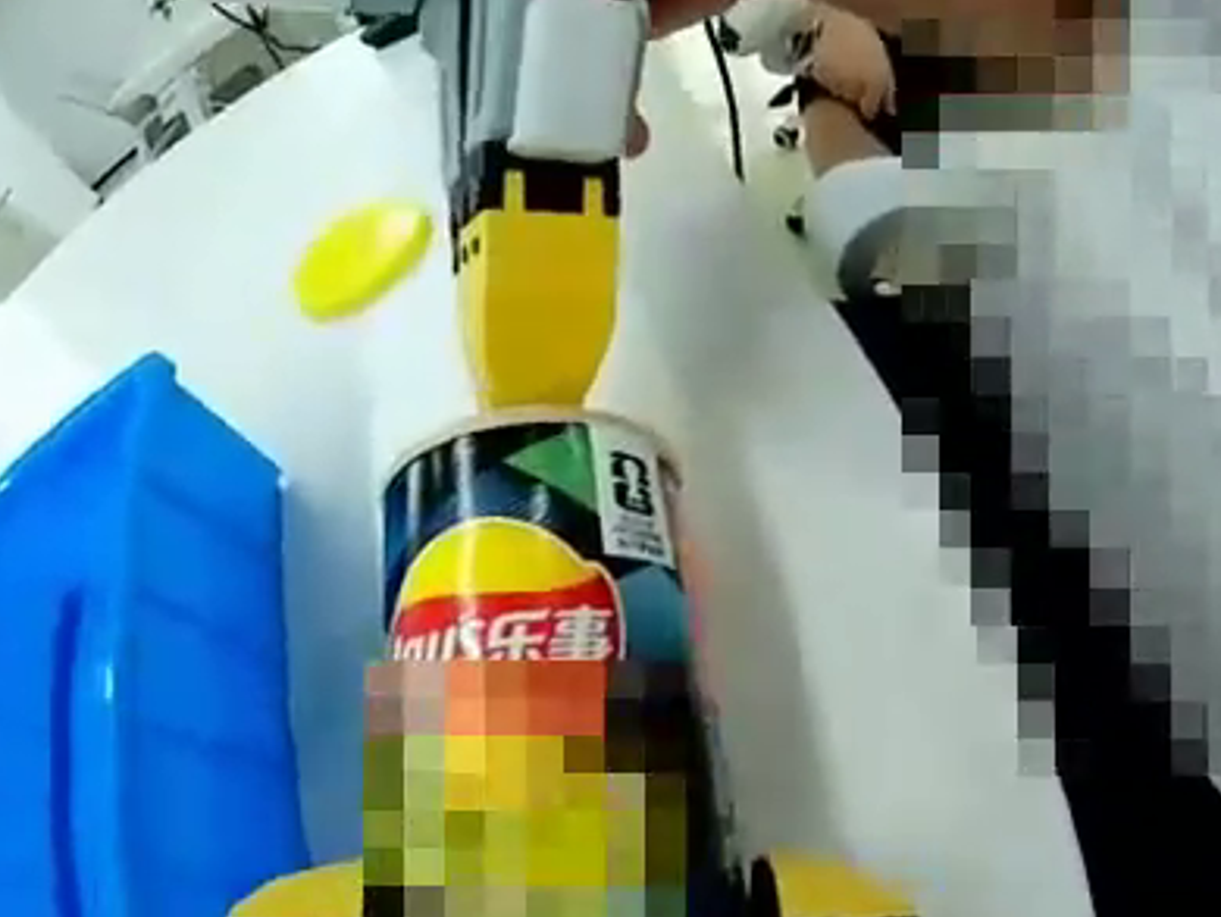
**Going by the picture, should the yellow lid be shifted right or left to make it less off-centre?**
Right.

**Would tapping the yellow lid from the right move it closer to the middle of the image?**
No.

